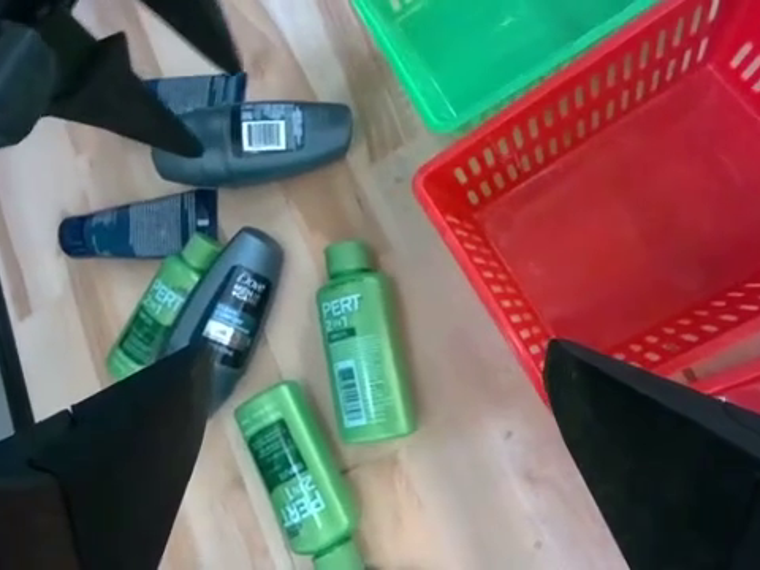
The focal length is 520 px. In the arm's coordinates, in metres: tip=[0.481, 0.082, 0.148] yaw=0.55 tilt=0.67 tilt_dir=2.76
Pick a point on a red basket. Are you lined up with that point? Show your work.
Red basket: at (638, 205)
Spot straight below the gripper: (501, 369)
Error right in the image ≈ 0.063 m
Error up in the image ≈ 0.073 m
Image right, in the arm's axes = (cos(yaw), sin(yaw)) = (cos(0.55), sin(0.55)) = (0.853, 0.523)
Image up, in the arm's axes = (-sin(yaw), cos(yaw)) = (-0.523, 0.853)
Move = error right · image right + error up · image up = 0.063 · (0.853, 0.523) + 0.073 · (-0.523, 0.853) = (0.016, 0.095) m
Goal = tip + move = (0.481, 0.082) + (0.016, 0.095) = (0.497, 0.177) m
Length of the move = √(0.016² + 0.095²) = 0.096 m
Lined up (within 0.02 m)? 0.096 ≥ 0.02, so no
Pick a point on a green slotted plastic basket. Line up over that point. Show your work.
Green slotted plastic basket: at (474, 49)
Spot straight below the gripper: (501, 369)
Error right in the image ≈ -0.005 m
Error up in the image ≈ 0.164 m
Image right, in the arm's axes = (cos(yaw), sin(yaw)) = (cos(0.55), sin(0.55)) = (0.853, 0.523)
Image up, in the arm's axes = (-sin(yaw), cos(yaw)) = (-0.523, 0.853)
Move = error right · image right + error up · image up = -0.005 · (0.853, 0.523) + 0.164 · (-0.523, 0.853) = (-0.090, 0.137) m
Goal = tip + move = (0.481, 0.082) + (-0.090, 0.137) = (0.391, 0.219) m
Length of the move = √((-0.090)² + 0.137²) = 0.164 m
Lined up to begin with (within 0.02 m)? 0.164 ≥ 0.02, so no
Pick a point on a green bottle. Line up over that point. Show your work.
Green bottle: at (304, 482)
Spot straight below the gripper: (501, 369)
Error right in the image ≈ -0.090 m
Error up in the image ≈ -0.054 m
Image right, in the arm's axes = (cos(yaw), sin(yaw)) = (cos(0.55), sin(0.55)) = (0.853, 0.523)
Image up, in the arm's axes = (-sin(yaw), cos(yaw)) = (-0.523, 0.853)
Move = error right · image right + error up · image up = -0.090 · (0.853, 0.523) + (-0.054) · (-0.523, 0.853) = (-0.049, -0.093) m
Goal = tip + move = (0.481, 0.082) + (-0.049, -0.093) = (0.432, -0.011) m
Length of the move = √((-0.049)² + (-0.093)²) = 0.105 m
Lined up to begin with (within 0.02 m)? 0.105 ≥ 0.02, so no
